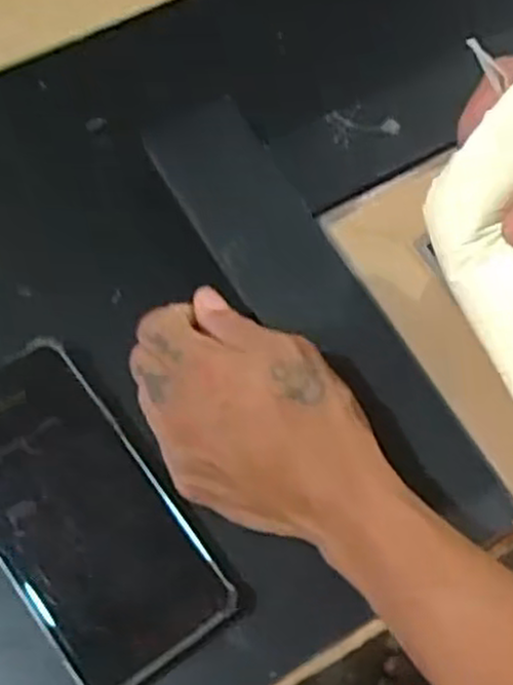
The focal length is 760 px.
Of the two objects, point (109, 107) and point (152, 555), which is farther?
point (109, 107)

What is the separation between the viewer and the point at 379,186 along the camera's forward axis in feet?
1.41

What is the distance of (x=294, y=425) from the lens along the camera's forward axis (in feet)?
1.05

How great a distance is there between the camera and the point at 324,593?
1.142 ft

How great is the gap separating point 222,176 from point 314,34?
12.4 centimetres

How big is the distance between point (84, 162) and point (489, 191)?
0.25m

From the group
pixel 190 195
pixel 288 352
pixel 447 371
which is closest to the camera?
pixel 288 352

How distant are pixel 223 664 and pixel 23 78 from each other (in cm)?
35.2

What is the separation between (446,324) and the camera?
395mm

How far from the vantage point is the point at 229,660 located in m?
0.34

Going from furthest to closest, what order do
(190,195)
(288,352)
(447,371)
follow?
(190,195) → (447,371) → (288,352)

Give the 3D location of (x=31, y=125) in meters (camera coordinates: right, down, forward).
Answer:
(-0.120, -0.116, 0.476)

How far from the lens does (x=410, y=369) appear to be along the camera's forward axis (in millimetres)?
384

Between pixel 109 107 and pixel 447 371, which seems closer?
pixel 447 371

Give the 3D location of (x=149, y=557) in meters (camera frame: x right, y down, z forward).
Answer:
(-0.049, 0.101, 0.358)

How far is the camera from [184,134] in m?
0.46

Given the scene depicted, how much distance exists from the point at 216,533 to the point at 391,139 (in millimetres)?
238

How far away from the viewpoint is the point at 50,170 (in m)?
0.47

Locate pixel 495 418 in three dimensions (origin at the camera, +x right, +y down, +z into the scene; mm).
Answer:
(119, 38, 367)

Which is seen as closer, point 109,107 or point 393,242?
point 393,242

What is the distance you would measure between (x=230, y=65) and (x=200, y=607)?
30.8 centimetres

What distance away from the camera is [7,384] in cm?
39.1

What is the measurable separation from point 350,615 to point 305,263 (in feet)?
0.61
